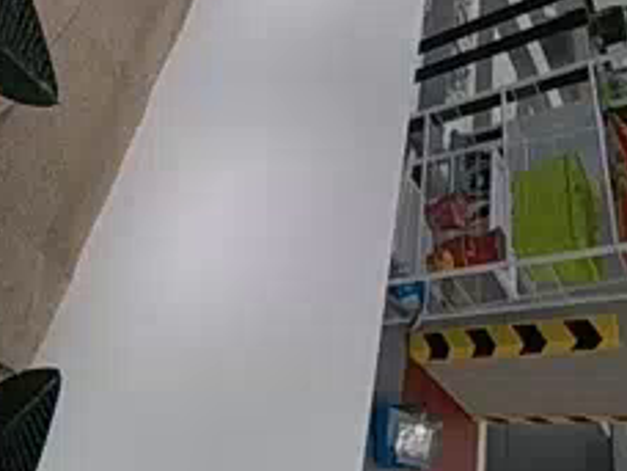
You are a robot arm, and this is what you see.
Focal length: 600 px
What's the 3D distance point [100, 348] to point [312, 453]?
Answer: ~231 mm
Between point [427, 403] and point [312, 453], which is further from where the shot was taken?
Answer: Point [427, 403] is further.
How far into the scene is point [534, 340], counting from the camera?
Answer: Around 2282 mm.
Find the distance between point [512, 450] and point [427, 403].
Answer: 1145 mm
